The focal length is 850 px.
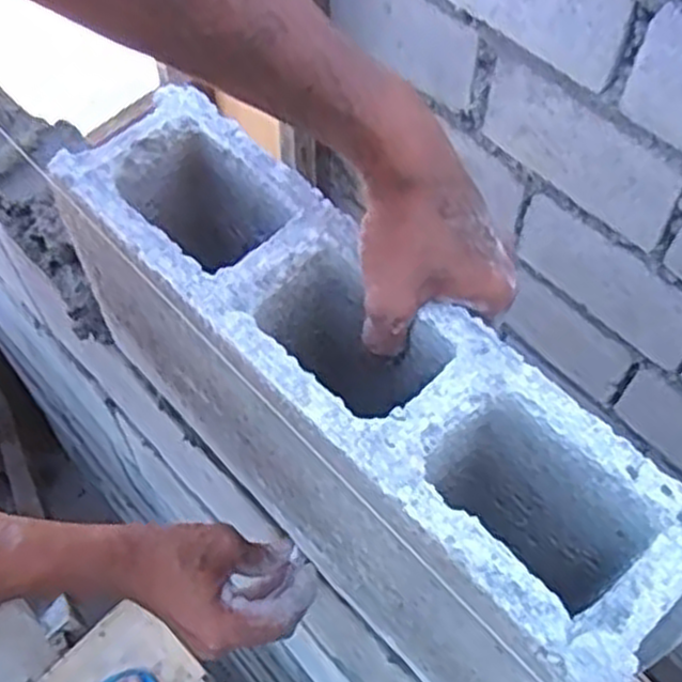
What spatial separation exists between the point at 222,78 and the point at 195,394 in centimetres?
22.0

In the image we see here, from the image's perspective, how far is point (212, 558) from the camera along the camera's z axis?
0.51 metres

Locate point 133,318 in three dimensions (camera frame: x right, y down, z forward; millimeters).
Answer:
(-127, -14, 517)

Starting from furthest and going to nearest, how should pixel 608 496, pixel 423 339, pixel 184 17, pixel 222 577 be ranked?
pixel 222 577
pixel 423 339
pixel 608 496
pixel 184 17

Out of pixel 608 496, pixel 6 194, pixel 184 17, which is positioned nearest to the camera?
pixel 184 17

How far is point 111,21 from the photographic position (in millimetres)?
323

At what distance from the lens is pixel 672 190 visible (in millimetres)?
1389

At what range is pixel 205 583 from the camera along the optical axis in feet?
1.63

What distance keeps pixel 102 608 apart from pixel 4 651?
0.13m

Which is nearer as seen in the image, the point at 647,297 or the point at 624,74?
the point at 624,74

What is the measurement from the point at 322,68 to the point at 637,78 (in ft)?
3.65

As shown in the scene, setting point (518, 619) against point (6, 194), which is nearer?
point (518, 619)

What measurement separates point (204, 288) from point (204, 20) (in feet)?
0.42

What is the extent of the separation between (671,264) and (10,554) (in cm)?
129.7

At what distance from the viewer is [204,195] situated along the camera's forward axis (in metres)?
0.50

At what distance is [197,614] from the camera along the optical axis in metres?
0.49

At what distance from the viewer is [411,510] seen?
0.35 m

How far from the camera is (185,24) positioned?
0.32 metres

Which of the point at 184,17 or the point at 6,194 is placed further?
the point at 6,194

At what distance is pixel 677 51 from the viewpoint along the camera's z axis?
1246mm

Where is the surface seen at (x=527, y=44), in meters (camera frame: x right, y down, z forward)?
(0.307, -0.488, 1.454)

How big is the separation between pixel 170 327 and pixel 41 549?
14.3 cm

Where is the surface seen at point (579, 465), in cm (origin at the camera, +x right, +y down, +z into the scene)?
(10.3, 5.4, 37.1)
